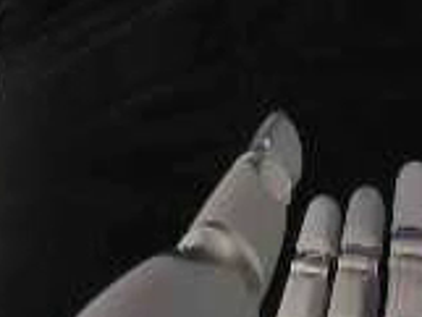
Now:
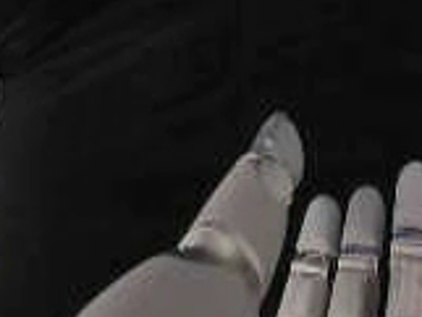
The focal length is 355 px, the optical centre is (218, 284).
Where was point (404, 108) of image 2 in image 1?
[398, 85]
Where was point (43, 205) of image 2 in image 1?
[41, 178]
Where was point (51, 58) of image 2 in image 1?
[47, 32]
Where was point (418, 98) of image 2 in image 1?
[412, 75]
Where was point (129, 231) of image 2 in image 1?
[126, 203]
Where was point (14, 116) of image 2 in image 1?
[11, 90]
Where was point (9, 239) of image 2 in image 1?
[7, 213]
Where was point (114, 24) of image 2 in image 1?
out of view
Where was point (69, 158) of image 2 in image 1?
[66, 131]
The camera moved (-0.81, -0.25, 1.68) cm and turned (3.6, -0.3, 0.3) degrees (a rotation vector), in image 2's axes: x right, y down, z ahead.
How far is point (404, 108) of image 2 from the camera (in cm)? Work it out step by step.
Match in image 1: (398, 85)
Lens distortion: too large to triangulate
Depth ≈ 62.9 cm
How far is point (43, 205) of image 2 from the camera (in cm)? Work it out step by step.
Match in image 1: (41, 178)
Lens distortion: too large to triangulate
Depth ≈ 100.9 cm
